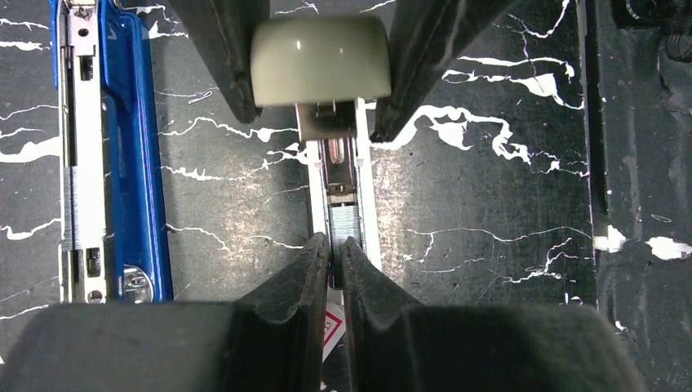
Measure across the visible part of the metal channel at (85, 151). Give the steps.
Physical size ≈ 1.6 cm
Opposite edges: (62, 151), (104, 151)
Size in pixels = 104 - 62 = 42 px
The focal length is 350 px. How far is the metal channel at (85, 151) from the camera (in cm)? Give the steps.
Distance from the camera = focal length × physical size / size in pixels = 350 × 1.6 / 42 = 13.3 cm
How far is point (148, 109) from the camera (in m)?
0.17
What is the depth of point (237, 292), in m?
0.17
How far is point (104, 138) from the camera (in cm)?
14.1
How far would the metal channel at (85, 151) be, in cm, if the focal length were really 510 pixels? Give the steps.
Distance from the camera = focal length × physical size / size in pixels = 510 × 1.6 / 42 = 19.4 cm
